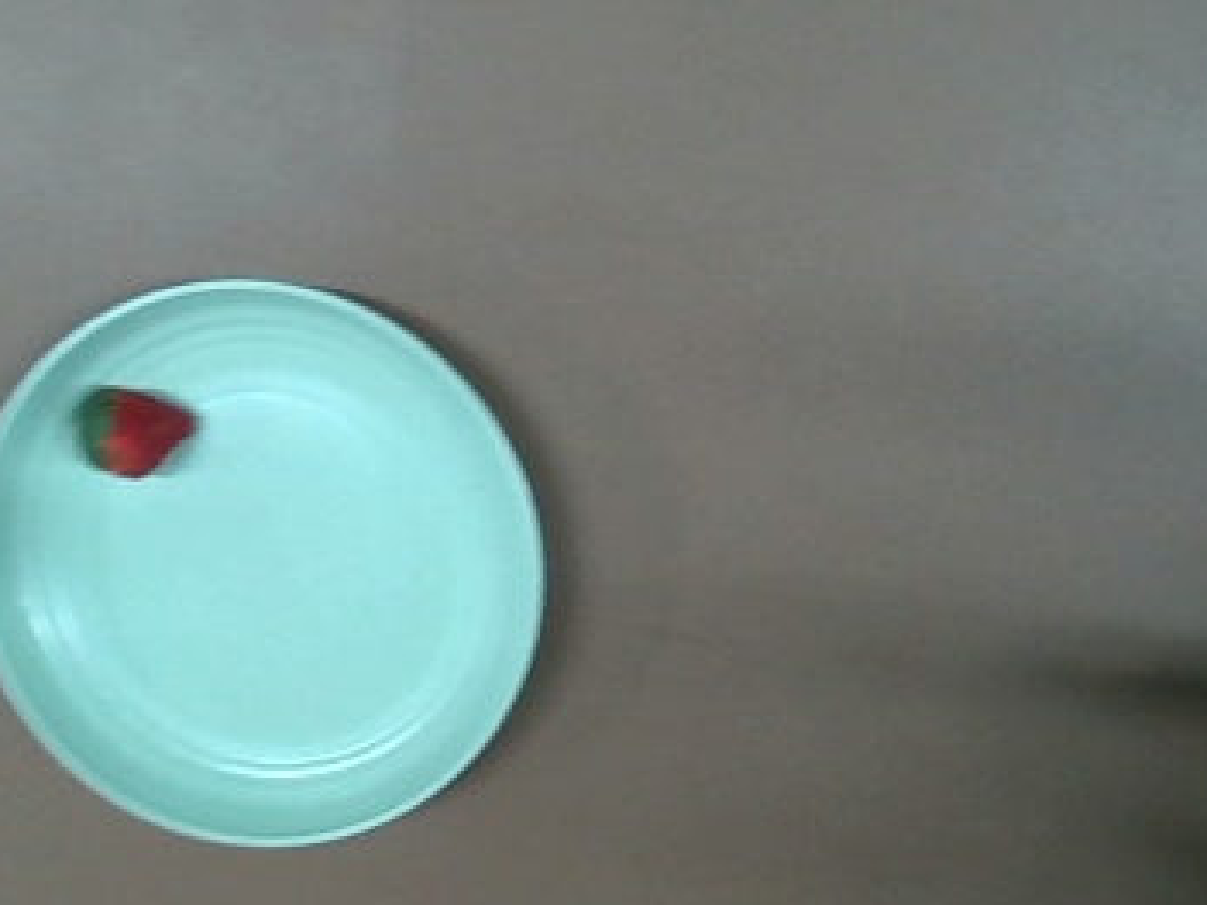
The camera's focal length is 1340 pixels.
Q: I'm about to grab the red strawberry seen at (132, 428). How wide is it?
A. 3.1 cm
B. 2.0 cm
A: A
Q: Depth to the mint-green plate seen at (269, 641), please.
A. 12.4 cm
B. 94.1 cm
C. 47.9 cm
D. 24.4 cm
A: C
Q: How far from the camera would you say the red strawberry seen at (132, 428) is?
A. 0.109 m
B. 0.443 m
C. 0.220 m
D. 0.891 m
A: B
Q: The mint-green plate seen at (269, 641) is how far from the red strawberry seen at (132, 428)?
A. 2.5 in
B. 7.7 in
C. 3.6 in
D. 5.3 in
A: C
